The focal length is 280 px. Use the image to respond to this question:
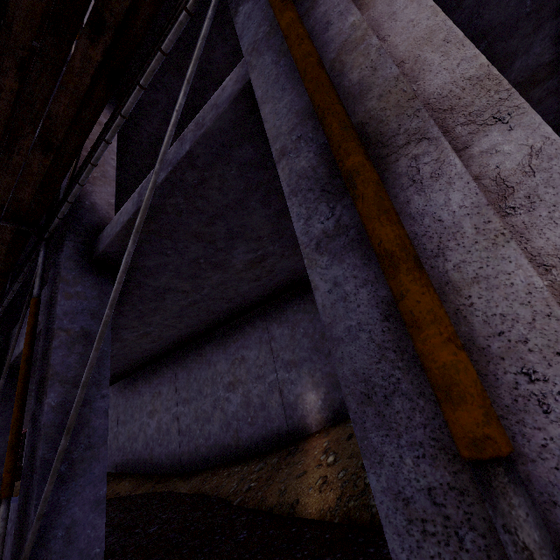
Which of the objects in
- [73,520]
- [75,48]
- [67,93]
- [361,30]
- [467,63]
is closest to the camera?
[467,63]

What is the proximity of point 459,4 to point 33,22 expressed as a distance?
124 inches

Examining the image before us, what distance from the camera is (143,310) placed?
222 inches

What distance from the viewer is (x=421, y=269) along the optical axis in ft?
2.24

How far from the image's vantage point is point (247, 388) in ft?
22.1

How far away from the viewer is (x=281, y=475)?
4.29 meters

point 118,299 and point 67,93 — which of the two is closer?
point 67,93

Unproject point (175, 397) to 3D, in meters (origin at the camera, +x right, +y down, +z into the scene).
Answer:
(-3.17, 3.57, 8.48)

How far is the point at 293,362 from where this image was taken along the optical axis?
6035mm

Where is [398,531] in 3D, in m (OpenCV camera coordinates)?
(0.32, 0.68, 0.76)

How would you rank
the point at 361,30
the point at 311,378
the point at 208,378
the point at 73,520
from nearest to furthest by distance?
the point at 361,30 < the point at 73,520 < the point at 311,378 < the point at 208,378

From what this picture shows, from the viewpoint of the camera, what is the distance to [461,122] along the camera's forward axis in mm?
1006

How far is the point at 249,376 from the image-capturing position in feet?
22.1

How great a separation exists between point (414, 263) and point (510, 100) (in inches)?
29.2

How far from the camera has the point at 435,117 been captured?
42.1 inches

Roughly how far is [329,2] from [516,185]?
4.12 feet

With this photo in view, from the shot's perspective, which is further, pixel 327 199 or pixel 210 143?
pixel 210 143

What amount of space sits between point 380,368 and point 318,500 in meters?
3.30

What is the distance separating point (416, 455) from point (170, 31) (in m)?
3.10

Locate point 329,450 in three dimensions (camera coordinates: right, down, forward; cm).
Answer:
(72, 248, 407)

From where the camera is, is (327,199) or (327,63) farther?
(327,63)

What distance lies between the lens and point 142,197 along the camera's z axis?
3.15 metres

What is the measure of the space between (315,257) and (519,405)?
728 millimetres
